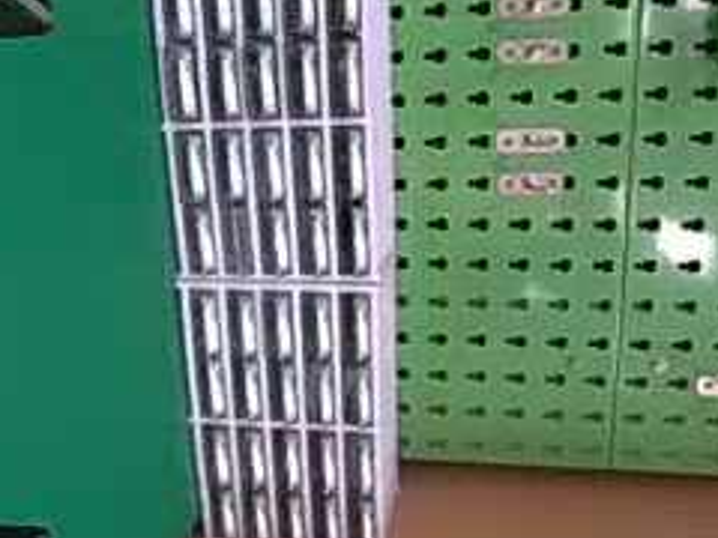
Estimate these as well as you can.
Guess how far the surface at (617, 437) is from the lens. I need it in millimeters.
~818 millimeters

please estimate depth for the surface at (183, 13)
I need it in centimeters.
~64.2 centimeters

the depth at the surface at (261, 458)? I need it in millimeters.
~750 millimeters

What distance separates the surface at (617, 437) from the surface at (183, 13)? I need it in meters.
~0.712 meters

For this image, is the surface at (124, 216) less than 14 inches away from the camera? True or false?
False

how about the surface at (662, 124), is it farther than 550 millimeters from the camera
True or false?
True

